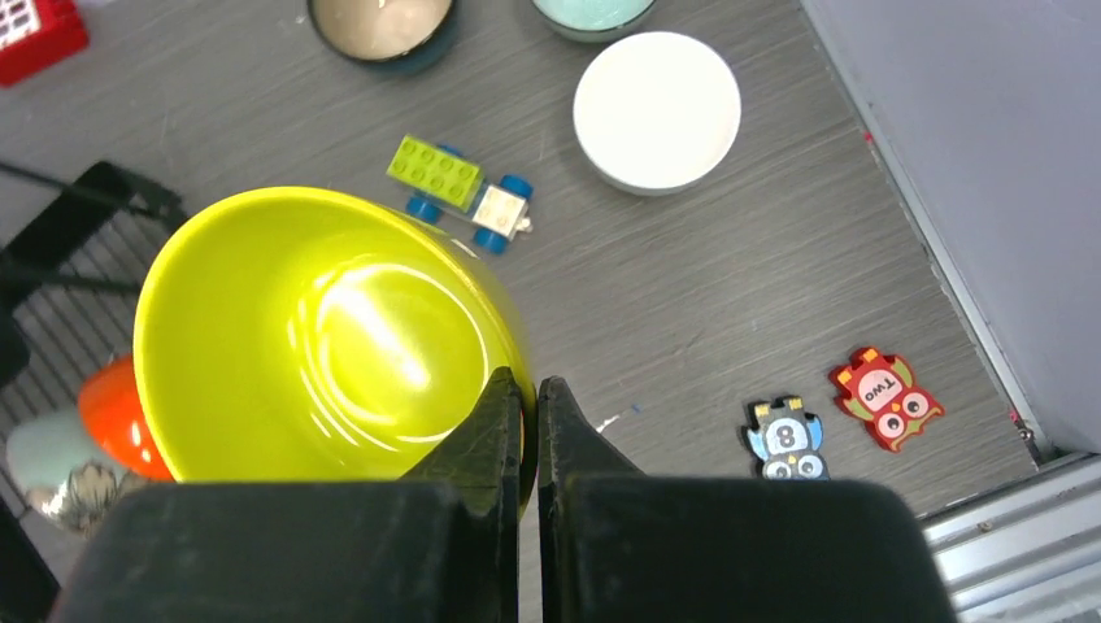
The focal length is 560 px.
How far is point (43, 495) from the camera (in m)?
0.36
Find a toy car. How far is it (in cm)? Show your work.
Pixel: (430, 168)
Edges: (392, 162), (530, 225)
Apparent size = √((530 - 392)² + (225 - 162)²) = 152 px
Actual size ≈ 11.4 cm
Depth = focal length × actual size / apparent size = 560 × 11.4 / 152 = 42.0 cm
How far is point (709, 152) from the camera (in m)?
0.39
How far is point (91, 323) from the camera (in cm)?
50.1
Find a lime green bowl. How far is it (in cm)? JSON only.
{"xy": [326, 327], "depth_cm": 17.9}
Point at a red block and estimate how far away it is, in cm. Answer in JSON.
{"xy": [43, 35], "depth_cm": 50.8}
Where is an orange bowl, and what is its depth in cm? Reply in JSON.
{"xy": [108, 403], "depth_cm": 37.7}
